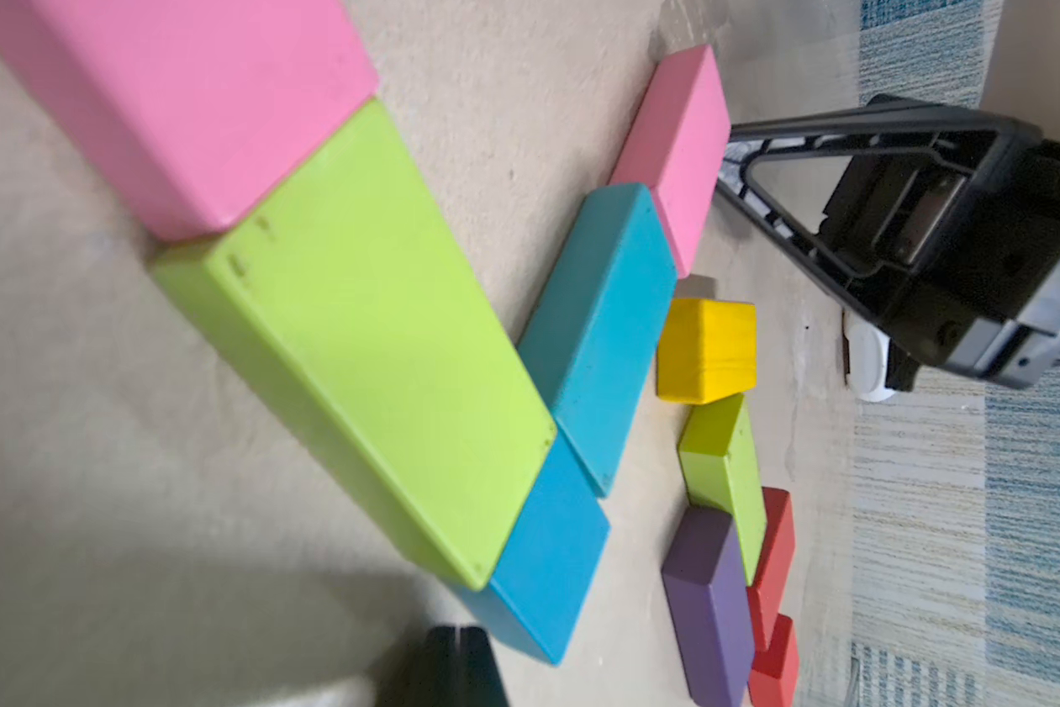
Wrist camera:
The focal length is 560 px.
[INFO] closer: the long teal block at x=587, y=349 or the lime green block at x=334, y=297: the lime green block
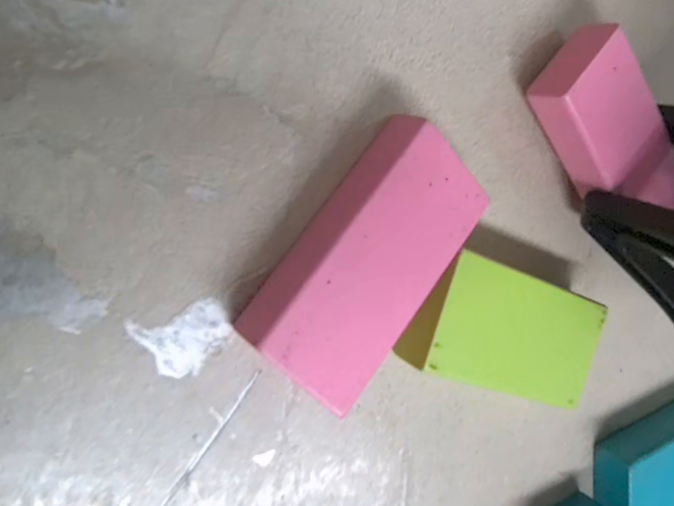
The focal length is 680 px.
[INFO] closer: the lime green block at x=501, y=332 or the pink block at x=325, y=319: the pink block
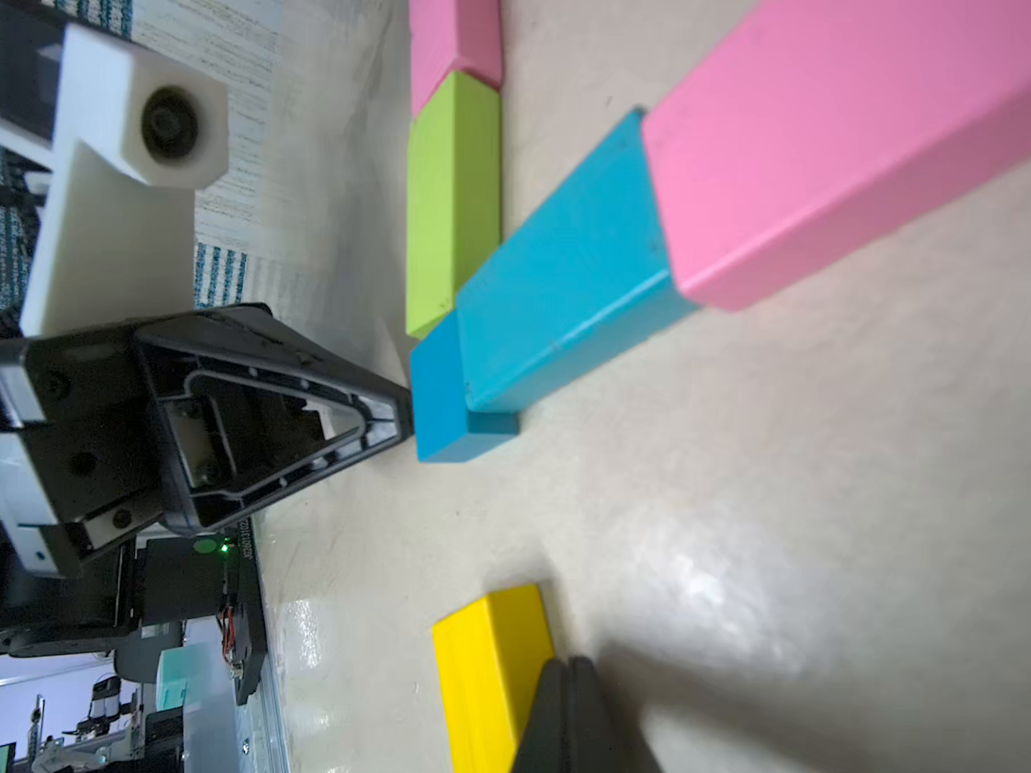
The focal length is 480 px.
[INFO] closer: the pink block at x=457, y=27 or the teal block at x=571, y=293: the teal block
